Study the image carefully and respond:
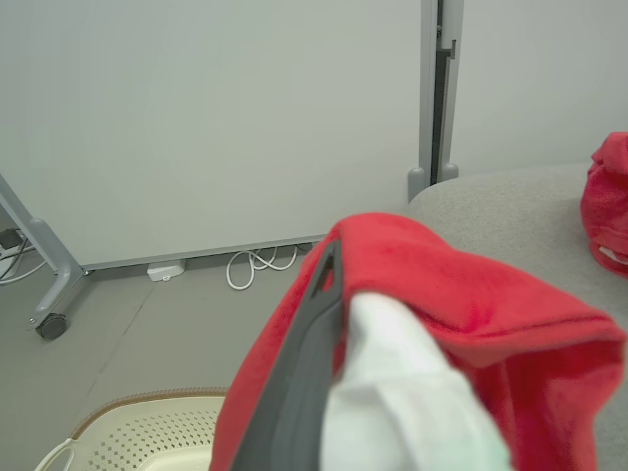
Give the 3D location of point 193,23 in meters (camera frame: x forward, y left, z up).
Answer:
(0.570, 0.210, 0.372)

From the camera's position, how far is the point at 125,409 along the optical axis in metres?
0.491

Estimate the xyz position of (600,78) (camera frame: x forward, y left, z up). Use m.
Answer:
(0.563, -0.582, 0.323)

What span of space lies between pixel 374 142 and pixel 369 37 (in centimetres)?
20.3

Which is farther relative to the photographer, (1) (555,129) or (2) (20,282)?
(2) (20,282)

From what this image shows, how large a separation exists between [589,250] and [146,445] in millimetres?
674

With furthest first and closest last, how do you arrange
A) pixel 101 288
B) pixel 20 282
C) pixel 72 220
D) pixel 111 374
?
pixel 20 282, pixel 101 288, pixel 72 220, pixel 111 374

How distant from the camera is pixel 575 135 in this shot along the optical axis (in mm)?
641

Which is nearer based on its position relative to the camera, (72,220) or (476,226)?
(476,226)

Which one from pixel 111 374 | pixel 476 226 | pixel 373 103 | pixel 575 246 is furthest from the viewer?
pixel 111 374

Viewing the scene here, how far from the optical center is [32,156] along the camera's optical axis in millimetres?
736

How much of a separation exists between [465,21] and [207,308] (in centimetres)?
83.1

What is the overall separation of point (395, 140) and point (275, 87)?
271 mm

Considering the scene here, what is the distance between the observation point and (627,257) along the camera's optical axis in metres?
0.227

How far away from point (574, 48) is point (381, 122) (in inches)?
15.60

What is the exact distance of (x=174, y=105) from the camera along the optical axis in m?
0.659

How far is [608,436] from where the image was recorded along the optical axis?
169 millimetres

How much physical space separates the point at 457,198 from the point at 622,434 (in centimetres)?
29.8

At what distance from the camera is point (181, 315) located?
81.7 centimetres

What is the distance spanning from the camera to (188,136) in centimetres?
69.6

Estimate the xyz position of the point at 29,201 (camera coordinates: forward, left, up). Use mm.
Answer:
(809, 676, 80)

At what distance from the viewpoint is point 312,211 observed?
801 mm

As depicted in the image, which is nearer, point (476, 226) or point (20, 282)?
point (476, 226)
